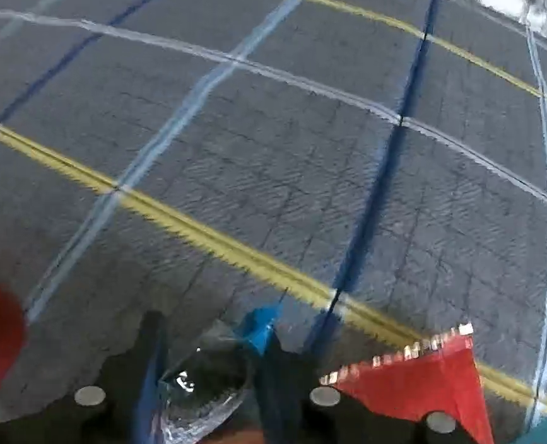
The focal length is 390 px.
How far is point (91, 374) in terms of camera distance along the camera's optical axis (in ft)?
0.395

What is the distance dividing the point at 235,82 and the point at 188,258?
0.108 m

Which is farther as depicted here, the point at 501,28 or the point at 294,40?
the point at 501,28

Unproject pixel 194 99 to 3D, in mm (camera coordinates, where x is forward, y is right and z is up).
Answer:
(196, -40, 65)

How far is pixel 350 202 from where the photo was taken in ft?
0.549

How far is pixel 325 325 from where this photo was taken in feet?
0.453

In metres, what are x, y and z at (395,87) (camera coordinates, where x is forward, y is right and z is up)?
(0.213, 0.074, 0.078)

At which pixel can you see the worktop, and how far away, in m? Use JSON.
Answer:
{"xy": [276, 163], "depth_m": 0.176}

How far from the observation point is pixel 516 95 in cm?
22.7

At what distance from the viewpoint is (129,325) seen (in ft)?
0.432

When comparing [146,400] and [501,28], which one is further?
[501,28]

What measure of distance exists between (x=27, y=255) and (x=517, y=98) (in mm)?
310

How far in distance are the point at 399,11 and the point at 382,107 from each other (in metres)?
0.133

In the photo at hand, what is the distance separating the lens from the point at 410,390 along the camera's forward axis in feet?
0.379

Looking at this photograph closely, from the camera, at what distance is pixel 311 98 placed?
0.201 m

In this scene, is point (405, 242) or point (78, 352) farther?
point (405, 242)

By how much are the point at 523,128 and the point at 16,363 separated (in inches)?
11.78

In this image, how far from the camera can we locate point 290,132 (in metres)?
0.187
